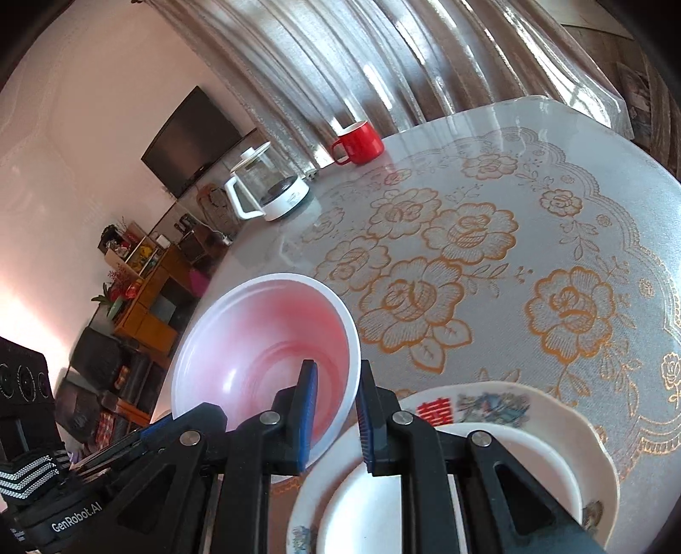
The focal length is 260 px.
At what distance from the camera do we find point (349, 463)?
142 millimetres

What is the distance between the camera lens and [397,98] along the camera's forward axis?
1.232 metres

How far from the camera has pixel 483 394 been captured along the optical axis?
0.403 feet

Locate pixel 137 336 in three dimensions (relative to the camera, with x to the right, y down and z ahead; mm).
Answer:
(-1935, 374, 2013)

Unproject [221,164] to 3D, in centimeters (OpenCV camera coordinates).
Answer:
(-93.8, -109.8, 181.6)

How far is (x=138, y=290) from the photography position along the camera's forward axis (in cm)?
221.2

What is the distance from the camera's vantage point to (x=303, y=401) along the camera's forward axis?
90 millimetres

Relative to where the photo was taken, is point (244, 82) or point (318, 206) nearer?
point (318, 206)

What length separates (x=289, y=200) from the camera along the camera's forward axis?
0.555m

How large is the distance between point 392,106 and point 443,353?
1.623 meters

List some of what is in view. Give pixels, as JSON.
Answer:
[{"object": "smaller white plate", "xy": [532, 469]}]

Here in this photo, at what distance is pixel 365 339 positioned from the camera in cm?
25.0

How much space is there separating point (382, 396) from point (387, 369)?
128mm

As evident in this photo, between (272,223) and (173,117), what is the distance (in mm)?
1903

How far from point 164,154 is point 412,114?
2039mm

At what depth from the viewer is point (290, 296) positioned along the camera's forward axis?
0.514 feet

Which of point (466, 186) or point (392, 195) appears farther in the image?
point (392, 195)

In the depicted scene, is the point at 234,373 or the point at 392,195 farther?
the point at 392,195
